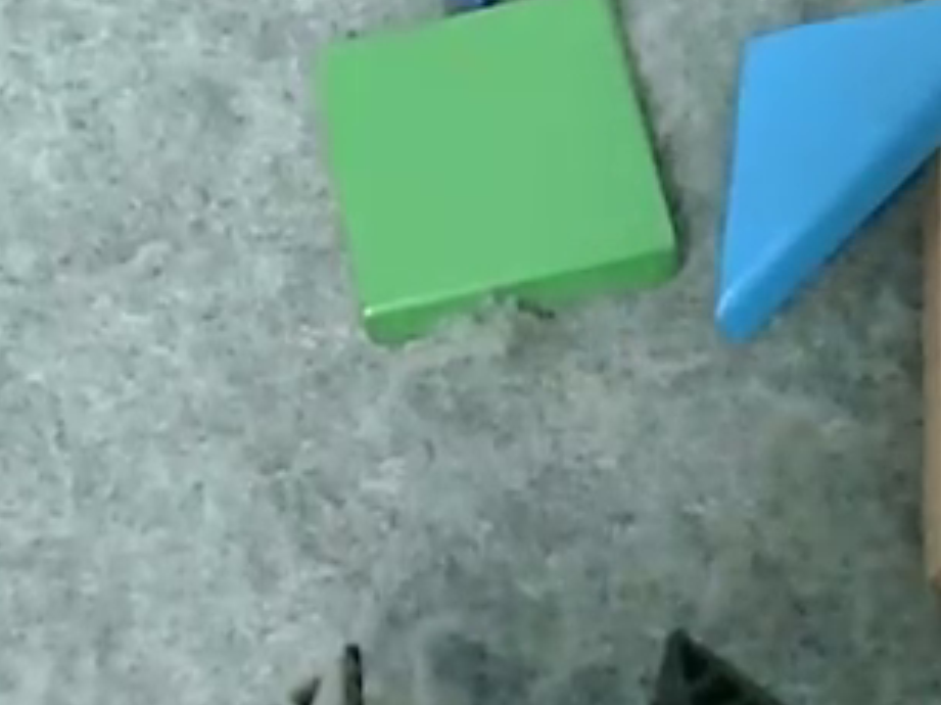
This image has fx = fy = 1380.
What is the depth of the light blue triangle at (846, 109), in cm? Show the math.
Real size: about 2.3 cm
Endpoints: (771, 32), (912, 177)
Size in the image = sqrt((912 - 771)^2 + (177 - 32)^2) = 202 px
Distance from the camera = focal length * real size / size in the image = 1380 * 2.3 / 202 = 15.7 cm
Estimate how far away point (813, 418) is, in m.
0.154
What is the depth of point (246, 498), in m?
0.159
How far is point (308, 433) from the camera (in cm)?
16.0
